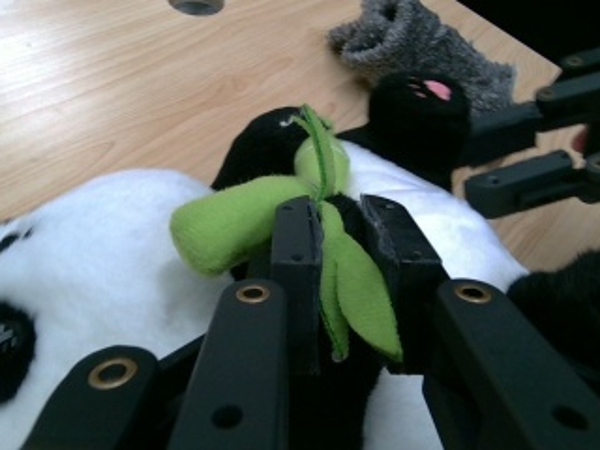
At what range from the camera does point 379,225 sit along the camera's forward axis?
94mm

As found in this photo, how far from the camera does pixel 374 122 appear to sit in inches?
6.59

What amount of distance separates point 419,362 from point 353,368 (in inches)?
0.57

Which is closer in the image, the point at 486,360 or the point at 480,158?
the point at 486,360

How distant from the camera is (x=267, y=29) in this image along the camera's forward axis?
35.5 centimetres

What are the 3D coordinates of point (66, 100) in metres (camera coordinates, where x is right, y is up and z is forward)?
(-0.157, 0.084, 0.271)

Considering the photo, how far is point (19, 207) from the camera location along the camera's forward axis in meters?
0.23

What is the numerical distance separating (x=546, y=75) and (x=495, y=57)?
5.3 cm

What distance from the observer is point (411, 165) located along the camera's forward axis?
0.17 meters

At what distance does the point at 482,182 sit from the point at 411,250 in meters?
0.10

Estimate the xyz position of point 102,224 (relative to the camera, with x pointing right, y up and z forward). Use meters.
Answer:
(-0.052, 0.000, 0.106)

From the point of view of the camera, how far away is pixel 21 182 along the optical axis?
23.3 centimetres

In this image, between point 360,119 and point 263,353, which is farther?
point 360,119

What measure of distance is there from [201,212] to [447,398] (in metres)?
0.07

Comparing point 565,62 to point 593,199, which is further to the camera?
point 565,62

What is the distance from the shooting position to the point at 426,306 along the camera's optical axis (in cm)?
8.0

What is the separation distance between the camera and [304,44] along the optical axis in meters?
0.35

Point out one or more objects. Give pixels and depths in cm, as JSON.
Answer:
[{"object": "green bamboo sprig", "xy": [246, 220], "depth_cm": 10.1}]
